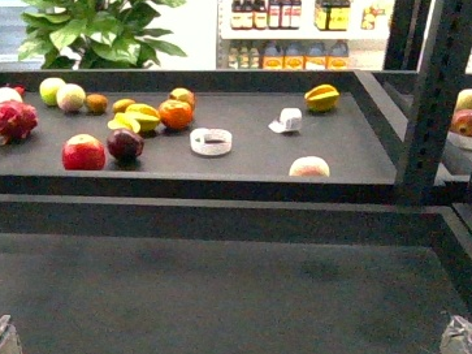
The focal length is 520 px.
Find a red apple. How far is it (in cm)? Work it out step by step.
Location: (82, 154)
Edge pixels: (63, 152), (104, 152)
Size in pixels = 104 - 63 = 41 px
Physical size ~ 9.0 cm
Depth = focal length * physical size / size in pixels = 520 * 9.0 / 41 = 114.1 cm
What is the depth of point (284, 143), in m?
1.25
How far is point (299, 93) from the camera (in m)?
1.57
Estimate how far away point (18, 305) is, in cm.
77.3
